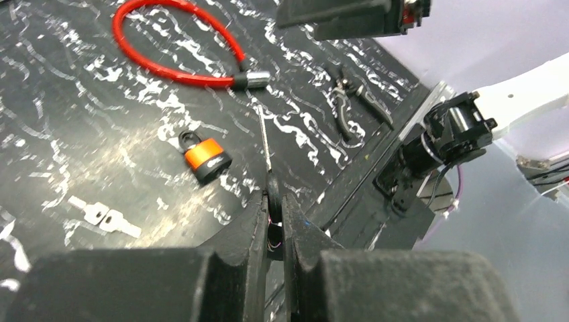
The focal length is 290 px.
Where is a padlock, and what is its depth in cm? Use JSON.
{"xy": [208, 159], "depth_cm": 35.8}
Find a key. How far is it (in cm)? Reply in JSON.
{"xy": [113, 224], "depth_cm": 30.7}
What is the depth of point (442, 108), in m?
0.408
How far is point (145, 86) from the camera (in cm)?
40.0
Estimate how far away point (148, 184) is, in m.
0.341
